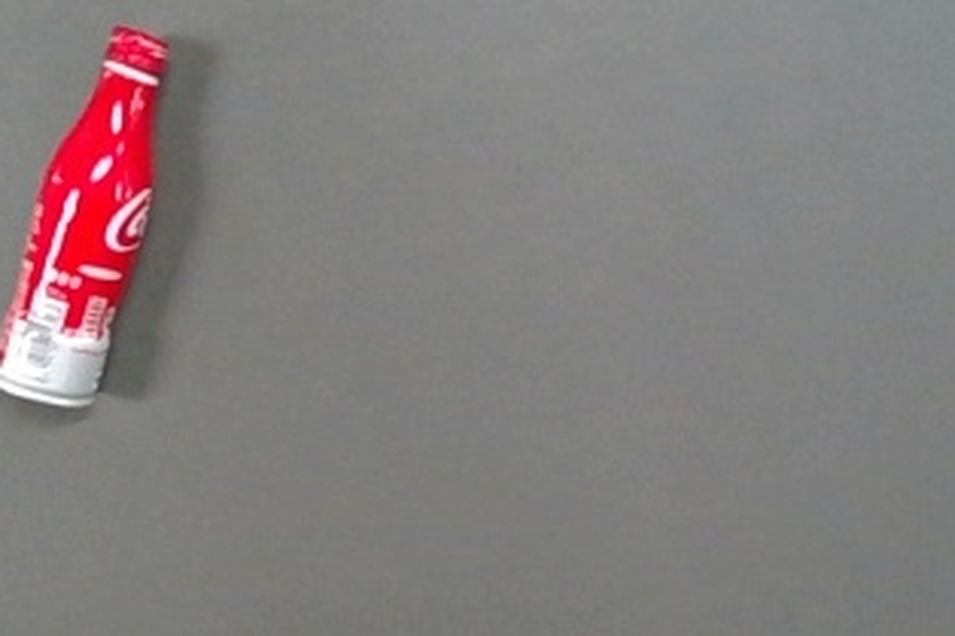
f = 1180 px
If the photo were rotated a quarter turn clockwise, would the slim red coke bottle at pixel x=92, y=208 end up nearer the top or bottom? top
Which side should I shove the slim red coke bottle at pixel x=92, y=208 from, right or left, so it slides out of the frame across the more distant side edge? left
